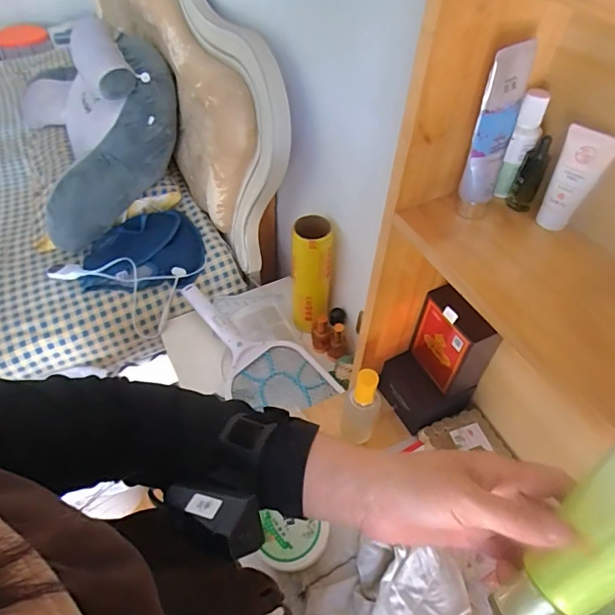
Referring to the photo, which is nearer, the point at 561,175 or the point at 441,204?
the point at 561,175

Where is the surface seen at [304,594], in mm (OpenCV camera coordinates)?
(-4, 334, 550)

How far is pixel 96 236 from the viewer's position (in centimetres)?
121.6

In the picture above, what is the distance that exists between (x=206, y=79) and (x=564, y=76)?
0.815 meters

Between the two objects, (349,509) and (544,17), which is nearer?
(349,509)

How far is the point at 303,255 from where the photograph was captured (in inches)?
38.34

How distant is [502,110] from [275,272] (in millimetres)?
921

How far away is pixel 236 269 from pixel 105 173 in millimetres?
408

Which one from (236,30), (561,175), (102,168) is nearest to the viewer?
(561,175)

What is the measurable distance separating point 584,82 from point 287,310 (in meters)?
0.872

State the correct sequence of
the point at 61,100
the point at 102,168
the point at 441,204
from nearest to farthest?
the point at 441,204, the point at 102,168, the point at 61,100

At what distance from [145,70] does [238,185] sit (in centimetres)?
44.4

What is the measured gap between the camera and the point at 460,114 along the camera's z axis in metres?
0.409

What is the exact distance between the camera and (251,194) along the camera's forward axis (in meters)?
1.075

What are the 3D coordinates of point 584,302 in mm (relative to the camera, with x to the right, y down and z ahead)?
(249, -5, 407)

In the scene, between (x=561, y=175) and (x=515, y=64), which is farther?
(x=561, y=175)

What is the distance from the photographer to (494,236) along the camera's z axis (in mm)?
456

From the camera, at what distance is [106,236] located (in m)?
1.225

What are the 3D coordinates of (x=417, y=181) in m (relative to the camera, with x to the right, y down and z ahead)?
(0.110, -0.126, 0.448)

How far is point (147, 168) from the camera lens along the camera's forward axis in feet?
3.928

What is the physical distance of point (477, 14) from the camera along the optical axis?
33.7 cm

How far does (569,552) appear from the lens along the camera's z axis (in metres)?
0.241

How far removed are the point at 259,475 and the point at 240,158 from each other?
2.764ft
